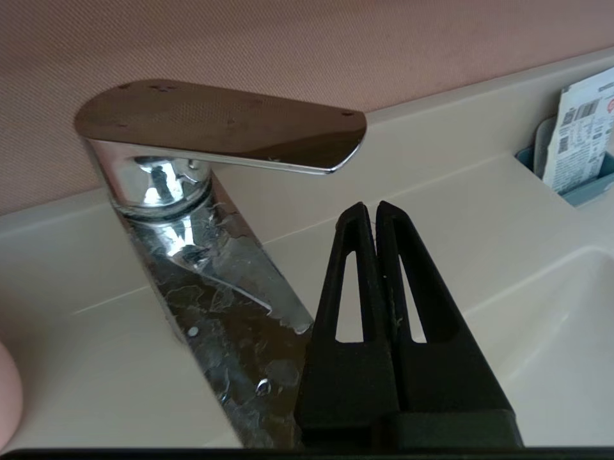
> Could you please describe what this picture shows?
The picture shows a shiny metal faucet with water spots on a light-colored sink, with a black gripper in front of it and a printed packet in a bluish holder off to the right.
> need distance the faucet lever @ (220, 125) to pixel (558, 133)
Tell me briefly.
Around 31.0 centimeters.
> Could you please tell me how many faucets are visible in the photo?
There is one faucet in the photo.
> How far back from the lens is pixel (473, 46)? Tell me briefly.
Looks like 29.6 centimeters.
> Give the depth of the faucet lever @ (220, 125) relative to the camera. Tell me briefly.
Estimated at 14.9 centimeters.
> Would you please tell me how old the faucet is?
I'm sorry, but I can't tell the faucet's age from the photo.
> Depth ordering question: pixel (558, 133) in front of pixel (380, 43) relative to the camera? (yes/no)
no
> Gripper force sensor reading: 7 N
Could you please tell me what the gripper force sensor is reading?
The gripper force sensor is reading 7 N.
